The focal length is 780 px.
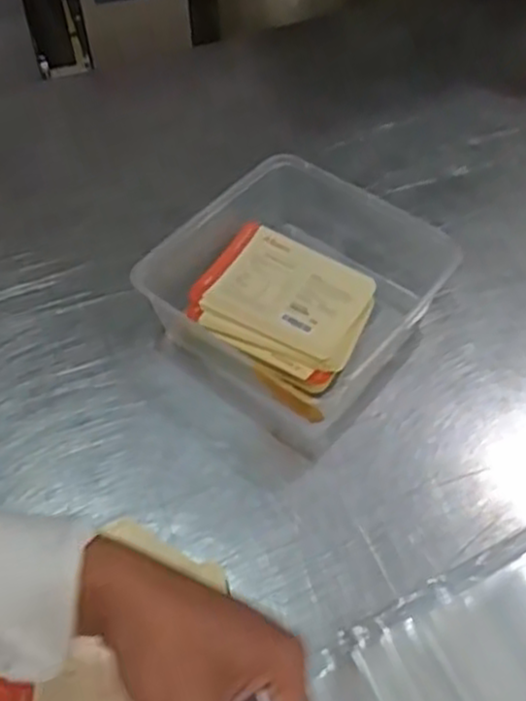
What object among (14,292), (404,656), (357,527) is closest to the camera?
(404,656)

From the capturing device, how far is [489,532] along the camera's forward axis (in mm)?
544

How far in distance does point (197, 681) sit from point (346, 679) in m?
0.17

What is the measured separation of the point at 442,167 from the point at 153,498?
41.6cm

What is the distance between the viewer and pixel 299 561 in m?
0.54

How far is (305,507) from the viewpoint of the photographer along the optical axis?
22.23 inches

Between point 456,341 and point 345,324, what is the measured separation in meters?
0.10

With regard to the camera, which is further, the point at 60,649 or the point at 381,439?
the point at 381,439

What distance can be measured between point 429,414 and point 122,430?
23.3 cm

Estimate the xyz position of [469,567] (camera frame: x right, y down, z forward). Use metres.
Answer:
(0.139, 0.146, 0.529)

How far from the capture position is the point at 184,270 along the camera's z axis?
65.5 centimetres

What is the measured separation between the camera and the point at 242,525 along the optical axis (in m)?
0.56

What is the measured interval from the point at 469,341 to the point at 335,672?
276mm

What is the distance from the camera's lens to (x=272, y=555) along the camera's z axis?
54.5 cm

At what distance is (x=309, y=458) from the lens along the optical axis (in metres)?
0.58

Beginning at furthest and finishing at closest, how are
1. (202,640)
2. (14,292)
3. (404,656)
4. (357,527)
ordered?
(14,292) → (357,527) → (404,656) → (202,640)

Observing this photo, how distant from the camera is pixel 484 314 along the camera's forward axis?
0.65 meters

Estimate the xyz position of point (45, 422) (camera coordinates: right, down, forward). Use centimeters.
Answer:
(-16.4, 5.4, 60.2)

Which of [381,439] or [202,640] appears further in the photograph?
[381,439]

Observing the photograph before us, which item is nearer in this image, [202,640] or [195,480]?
[202,640]

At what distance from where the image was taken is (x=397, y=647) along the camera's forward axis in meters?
0.49

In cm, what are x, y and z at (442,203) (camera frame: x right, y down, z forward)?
(16.9, -13.9, 72.2)

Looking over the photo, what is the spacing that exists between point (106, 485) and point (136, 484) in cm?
2.1
